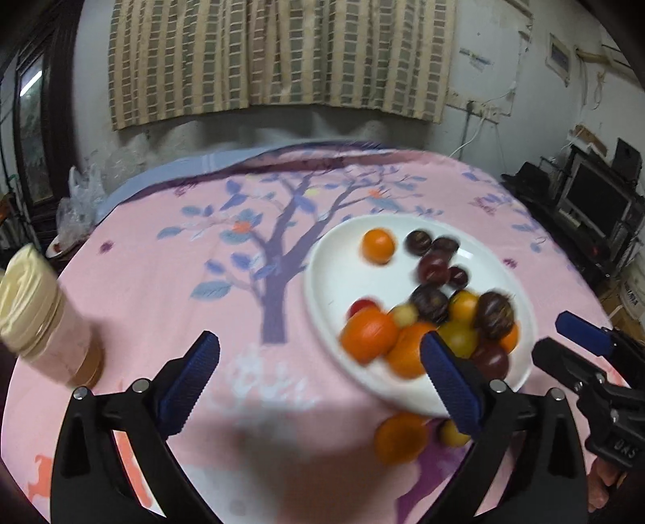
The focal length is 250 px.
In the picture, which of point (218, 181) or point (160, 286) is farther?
point (218, 181)

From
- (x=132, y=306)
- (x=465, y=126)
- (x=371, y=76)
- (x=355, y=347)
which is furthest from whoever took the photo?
(x=465, y=126)

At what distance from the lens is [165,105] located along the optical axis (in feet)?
2.376

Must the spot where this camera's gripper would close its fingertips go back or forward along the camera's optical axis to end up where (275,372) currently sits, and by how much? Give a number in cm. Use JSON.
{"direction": "forward", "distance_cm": 5.1}

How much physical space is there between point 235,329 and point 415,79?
1.003m

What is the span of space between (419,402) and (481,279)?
0.668 feet

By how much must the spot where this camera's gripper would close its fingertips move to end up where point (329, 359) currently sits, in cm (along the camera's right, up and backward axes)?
(0.9, -4.1, -6.0)

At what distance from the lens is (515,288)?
23.0cm

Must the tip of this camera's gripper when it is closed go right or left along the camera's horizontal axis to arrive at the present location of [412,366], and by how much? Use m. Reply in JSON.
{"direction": "right", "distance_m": 0.065}

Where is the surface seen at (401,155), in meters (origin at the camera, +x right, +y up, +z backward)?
(0.195, 0.261, -0.525)

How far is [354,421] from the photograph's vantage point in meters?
0.154

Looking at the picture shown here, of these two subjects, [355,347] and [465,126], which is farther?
[465,126]

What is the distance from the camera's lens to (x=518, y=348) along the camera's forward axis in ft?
0.593

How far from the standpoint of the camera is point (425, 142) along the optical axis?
37.66 inches

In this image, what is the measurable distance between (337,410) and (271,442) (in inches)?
2.16

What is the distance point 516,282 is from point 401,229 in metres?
0.168

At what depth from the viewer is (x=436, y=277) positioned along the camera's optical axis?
23.4 cm

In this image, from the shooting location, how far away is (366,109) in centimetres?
86.4

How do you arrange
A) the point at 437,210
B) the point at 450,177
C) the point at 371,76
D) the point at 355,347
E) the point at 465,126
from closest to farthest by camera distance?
1. the point at 355,347
2. the point at 437,210
3. the point at 450,177
4. the point at 371,76
5. the point at 465,126

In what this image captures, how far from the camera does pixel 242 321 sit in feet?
0.705

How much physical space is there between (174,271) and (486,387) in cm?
29.4

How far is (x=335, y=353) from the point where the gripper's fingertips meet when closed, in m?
0.041

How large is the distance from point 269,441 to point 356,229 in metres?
0.237

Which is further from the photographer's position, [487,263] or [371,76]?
[371,76]

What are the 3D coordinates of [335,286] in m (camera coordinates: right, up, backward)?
(0.016, -0.021, -0.240)

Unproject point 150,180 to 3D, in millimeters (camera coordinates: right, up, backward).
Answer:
(-326, 163, -378)

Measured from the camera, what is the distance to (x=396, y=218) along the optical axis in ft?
1.015
